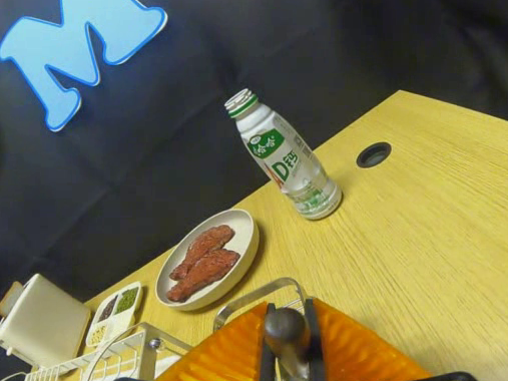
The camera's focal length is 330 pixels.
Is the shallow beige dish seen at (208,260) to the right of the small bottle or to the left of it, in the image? left
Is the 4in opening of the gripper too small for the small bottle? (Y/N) N
